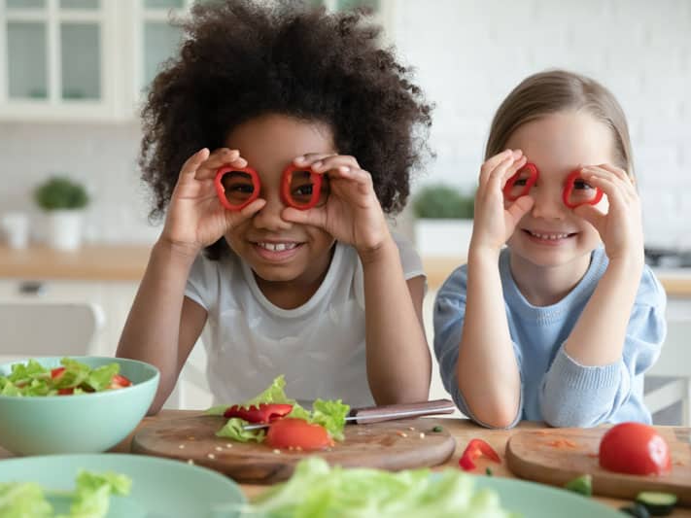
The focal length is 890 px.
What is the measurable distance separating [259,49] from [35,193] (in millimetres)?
2372

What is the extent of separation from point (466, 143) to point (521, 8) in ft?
1.78

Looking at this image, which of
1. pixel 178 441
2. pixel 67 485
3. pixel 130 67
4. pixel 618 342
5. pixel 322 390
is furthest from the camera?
pixel 130 67

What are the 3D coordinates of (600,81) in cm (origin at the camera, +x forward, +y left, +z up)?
(336, -96, 67)

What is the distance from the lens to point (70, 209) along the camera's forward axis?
3.50 m

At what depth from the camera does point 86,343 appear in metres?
1.69

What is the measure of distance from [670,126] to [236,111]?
235cm

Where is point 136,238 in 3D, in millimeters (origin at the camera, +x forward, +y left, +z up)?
(3649, 854, 83)

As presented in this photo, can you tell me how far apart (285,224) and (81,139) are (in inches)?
96.4

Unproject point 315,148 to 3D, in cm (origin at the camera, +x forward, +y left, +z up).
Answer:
(145, 5, 18)

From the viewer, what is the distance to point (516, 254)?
1.52 m

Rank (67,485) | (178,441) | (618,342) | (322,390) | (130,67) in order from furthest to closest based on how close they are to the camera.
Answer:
(130,67) > (322,390) > (618,342) > (178,441) > (67,485)

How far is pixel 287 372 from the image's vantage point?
5.33 ft

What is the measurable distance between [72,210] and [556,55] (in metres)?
1.97

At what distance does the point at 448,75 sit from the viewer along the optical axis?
3438 mm

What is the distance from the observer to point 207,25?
1.57 meters

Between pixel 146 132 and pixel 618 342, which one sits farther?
pixel 146 132

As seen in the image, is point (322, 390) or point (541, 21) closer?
point (322, 390)

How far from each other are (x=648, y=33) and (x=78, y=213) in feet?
7.55

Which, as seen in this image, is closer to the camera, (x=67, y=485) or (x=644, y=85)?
(x=67, y=485)

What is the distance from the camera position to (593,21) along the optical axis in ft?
11.0

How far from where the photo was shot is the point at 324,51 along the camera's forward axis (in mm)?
1517

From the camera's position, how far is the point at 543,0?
3.36 meters
